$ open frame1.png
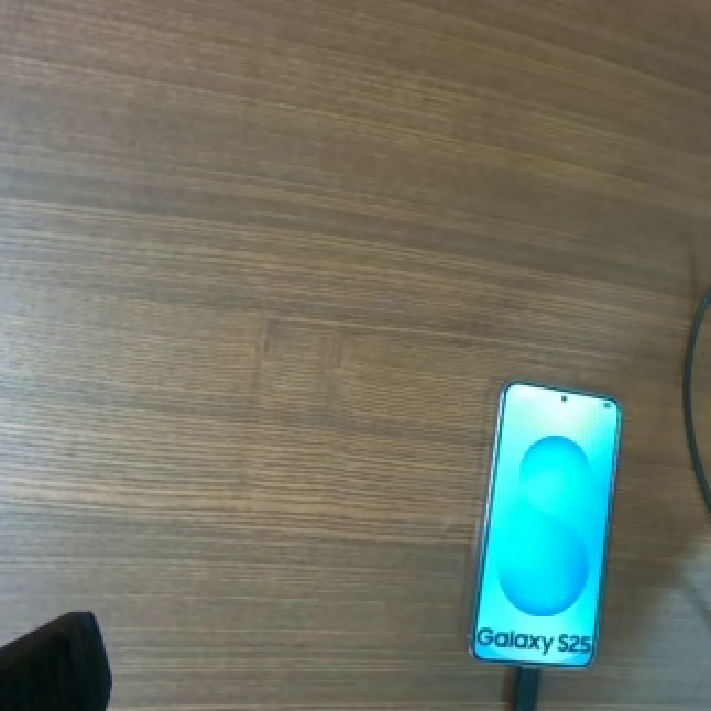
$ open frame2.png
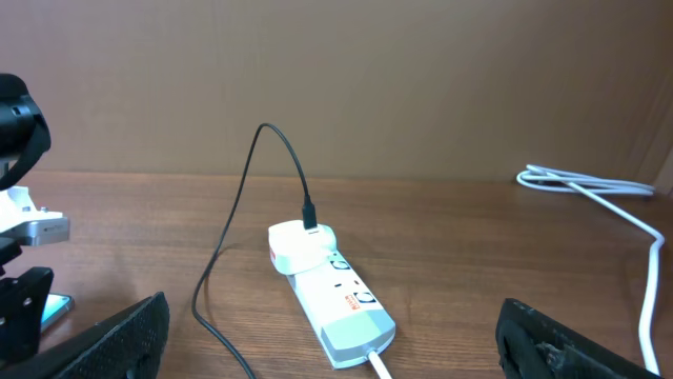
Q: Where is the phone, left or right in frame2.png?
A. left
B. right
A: A
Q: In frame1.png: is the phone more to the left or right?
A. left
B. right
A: B
